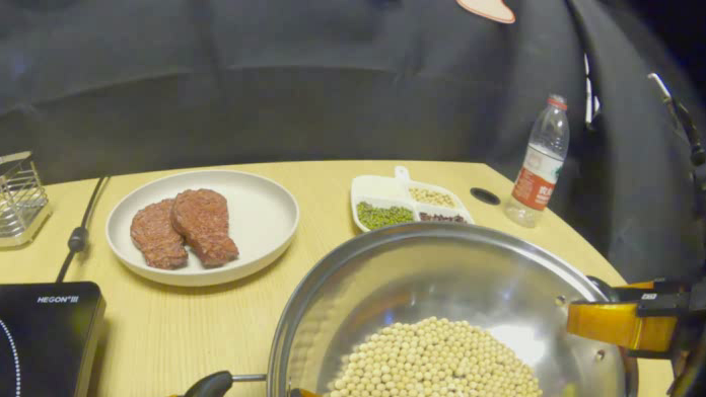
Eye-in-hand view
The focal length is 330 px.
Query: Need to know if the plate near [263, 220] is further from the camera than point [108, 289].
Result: yep
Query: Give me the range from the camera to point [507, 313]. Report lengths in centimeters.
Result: approx. 26.3 centimeters
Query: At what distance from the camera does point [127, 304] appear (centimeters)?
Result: approx. 22.7 centimeters
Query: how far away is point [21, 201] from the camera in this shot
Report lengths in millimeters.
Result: approx. 257 millimeters
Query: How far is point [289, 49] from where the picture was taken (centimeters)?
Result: approx. 50.6 centimeters
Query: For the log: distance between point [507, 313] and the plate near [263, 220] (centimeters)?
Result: approx. 29.8 centimeters
